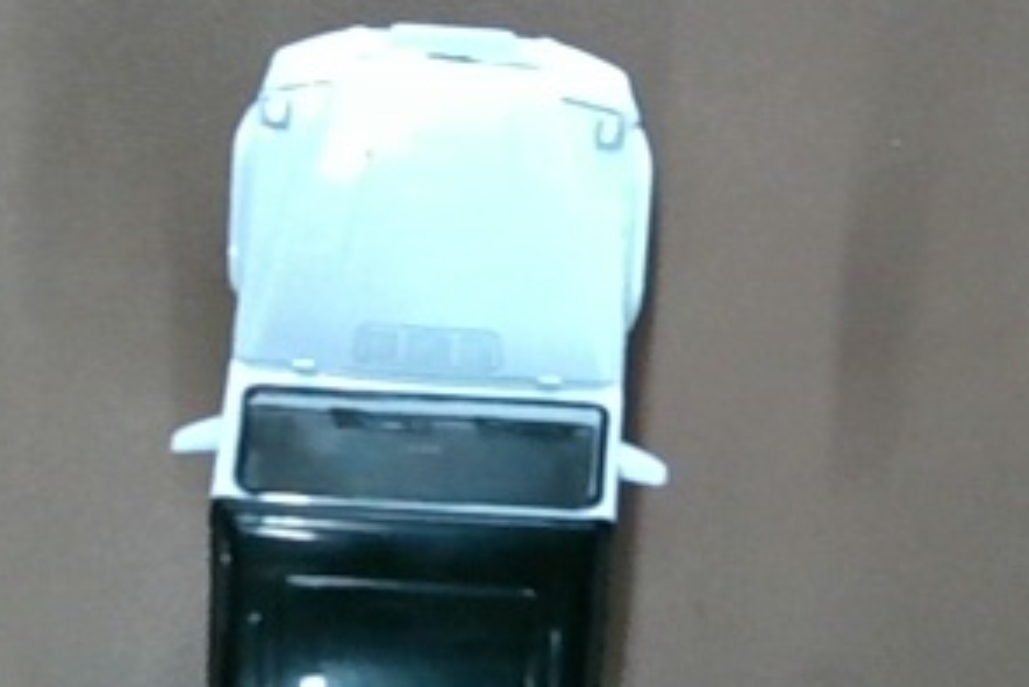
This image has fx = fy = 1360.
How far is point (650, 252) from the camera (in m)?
0.189
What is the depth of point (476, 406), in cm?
15.3
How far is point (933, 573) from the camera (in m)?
0.197
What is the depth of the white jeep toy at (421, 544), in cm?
14.6
